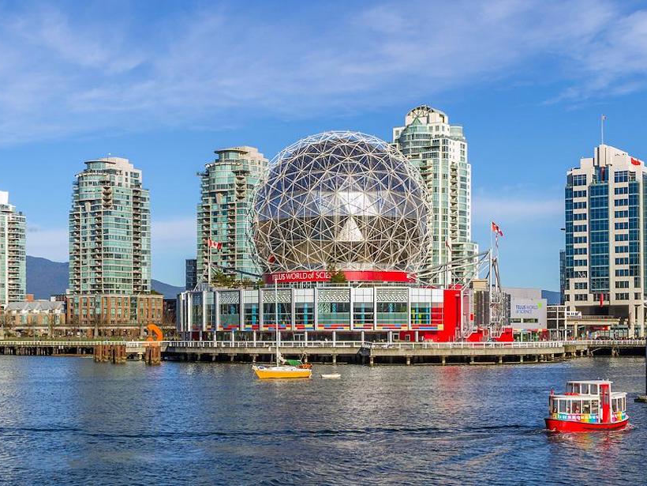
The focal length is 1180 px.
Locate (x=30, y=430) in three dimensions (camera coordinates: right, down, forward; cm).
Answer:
(-1935, 1235, 7745)

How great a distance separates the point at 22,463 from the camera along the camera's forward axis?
6357 cm

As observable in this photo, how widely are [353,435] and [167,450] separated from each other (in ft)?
39.7

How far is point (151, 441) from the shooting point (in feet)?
234

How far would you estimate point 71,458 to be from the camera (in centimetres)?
6504

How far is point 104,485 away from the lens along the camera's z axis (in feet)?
187

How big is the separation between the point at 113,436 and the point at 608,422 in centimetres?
3111

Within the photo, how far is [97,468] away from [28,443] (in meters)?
11.0

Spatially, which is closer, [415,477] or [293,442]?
[415,477]

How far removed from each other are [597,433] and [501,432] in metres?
5.95

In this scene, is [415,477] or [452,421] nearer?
[415,477]

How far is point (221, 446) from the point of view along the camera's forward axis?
68875 millimetres

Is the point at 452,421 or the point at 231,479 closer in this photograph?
the point at 231,479

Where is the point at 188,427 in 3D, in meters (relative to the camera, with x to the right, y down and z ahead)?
(-8.82, 12.11, 77.33)

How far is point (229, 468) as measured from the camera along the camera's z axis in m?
61.7

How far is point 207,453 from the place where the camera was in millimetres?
66411

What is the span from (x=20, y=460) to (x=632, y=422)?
131 feet

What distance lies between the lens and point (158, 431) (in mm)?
75566

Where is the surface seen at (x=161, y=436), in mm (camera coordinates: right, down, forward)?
(-10090, 12033, 73333)

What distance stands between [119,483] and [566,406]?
31.1m

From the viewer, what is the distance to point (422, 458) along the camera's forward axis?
64.5 metres
